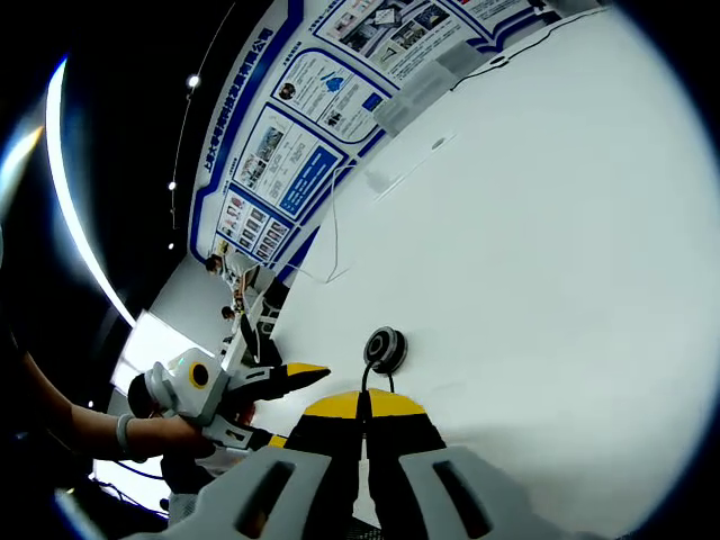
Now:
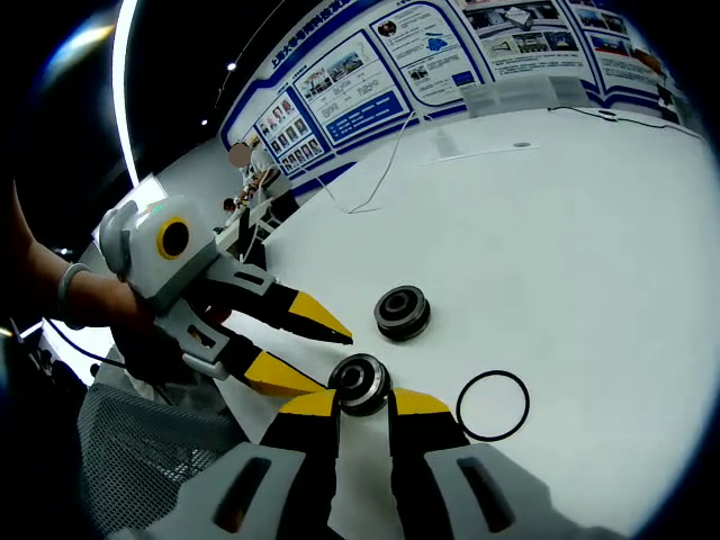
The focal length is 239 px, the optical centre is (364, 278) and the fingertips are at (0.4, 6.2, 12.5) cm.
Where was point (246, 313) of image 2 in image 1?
[264, 399]
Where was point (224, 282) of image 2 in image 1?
[242, 386]
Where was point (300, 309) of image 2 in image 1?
[294, 371]
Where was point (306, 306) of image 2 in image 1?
[296, 368]
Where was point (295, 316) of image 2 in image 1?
[292, 377]
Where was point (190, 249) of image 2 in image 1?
[211, 377]
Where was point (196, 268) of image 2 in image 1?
[220, 388]
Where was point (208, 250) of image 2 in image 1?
[223, 375]
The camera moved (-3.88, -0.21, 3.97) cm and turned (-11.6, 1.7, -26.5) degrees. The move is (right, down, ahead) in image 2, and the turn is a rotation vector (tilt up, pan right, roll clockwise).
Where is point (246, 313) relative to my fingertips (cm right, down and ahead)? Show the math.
Match in image 1: (264, 399)
Lens distortion: too large to triangulate
Estimated depth ≈ 16.4 cm
Right of the camera ≈ -8.9 cm
Down from the camera ≈ 2.7 cm
Offset = (right, down, depth) - fingertips = (-8.9, 2.7, 16.4) - (0.4, 6.2, 12.5) = (-9.3, -3.5, 3.9) cm
Between the fingers? no
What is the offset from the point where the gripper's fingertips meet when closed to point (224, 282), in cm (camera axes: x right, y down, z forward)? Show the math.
Match in image 1: (242, 386)
Lens distortion: too large to triangulate
Estimated depth ≈ 15.4 cm
Right of the camera ≈ -10.3 cm
Down from the camera ≈ 0.4 cm
Offset = (right, down, depth) - fingertips = (-10.3, 0.4, 15.4) - (0.4, 6.2, 12.5) = (-10.7, -5.8, 2.9) cm
Between the fingers? no
